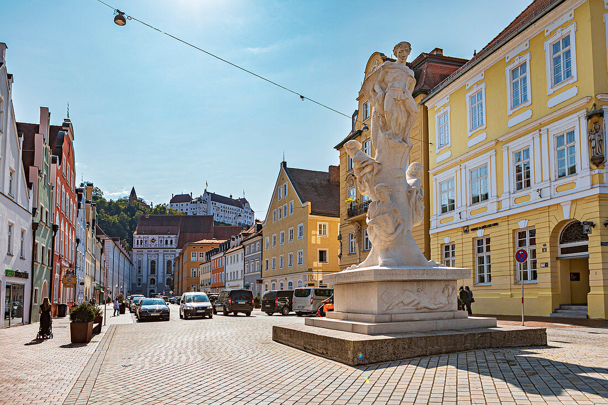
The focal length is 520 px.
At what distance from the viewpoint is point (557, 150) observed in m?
20.9

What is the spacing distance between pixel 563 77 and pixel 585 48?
1519 mm

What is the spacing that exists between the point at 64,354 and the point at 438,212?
22.5 metres

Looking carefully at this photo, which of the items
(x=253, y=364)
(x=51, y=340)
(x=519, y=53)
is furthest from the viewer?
(x=519, y=53)

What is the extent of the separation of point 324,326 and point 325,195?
41.6 metres

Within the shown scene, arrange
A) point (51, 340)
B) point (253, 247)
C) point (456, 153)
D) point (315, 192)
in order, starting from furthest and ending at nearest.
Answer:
1. point (253, 247)
2. point (315, 192)
3. point (456, 153)
4. point (51, 340)

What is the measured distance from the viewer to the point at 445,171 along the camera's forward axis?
29.7 metres

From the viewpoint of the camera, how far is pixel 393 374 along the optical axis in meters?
6.99

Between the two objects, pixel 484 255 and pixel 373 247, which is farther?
pixel 484 255

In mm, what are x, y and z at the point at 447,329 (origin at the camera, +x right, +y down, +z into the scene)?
(2527, 2240, 9242)

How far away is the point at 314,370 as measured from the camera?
7.81 metres

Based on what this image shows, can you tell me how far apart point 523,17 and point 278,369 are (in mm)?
25169

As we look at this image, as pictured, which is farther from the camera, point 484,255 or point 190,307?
point 190,307

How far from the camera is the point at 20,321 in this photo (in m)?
25.3

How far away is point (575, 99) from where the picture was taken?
19.8m

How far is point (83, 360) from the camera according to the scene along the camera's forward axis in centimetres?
1128

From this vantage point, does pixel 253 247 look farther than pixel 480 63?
Yes

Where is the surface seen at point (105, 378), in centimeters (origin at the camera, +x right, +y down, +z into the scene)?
(-315, 280, 834)

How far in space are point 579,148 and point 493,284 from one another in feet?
25.6

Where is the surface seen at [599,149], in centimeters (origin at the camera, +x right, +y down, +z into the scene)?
(1041, -187, 1845)

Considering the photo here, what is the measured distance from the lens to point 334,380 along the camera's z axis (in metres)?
6.97

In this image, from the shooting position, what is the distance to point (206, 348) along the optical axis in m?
12.0

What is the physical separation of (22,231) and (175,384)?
2236 centimetres
